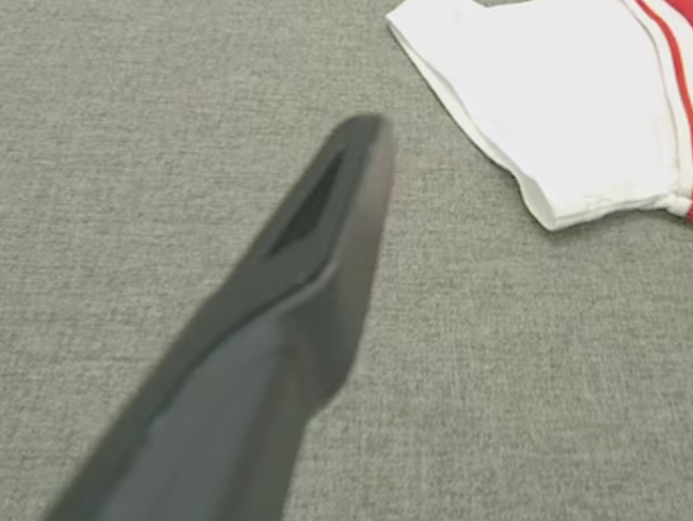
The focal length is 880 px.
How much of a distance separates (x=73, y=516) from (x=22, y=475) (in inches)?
5.97

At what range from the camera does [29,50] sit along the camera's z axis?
0.31 metres

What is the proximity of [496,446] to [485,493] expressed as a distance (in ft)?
0.04

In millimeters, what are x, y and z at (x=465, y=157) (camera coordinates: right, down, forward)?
(38, -32, 276)

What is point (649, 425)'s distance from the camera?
214 mm

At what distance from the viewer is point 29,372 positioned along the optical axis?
22.6 cm

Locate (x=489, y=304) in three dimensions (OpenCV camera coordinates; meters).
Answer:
(0.038, 0.012, 0.238)

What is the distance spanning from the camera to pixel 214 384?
77mm

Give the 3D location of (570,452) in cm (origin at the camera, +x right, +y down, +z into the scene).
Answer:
(5.3, 4.5, 21.1)

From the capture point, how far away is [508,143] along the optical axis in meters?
0.27

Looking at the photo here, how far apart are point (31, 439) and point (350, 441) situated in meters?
0.07

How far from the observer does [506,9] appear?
333mm

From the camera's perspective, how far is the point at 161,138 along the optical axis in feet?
0.92

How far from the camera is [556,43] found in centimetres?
31.7

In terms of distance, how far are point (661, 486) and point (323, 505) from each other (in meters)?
0.08

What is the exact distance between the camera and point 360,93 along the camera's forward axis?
11.77 inches

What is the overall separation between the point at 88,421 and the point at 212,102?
0.376ft

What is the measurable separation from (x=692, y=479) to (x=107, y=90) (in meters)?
0.21
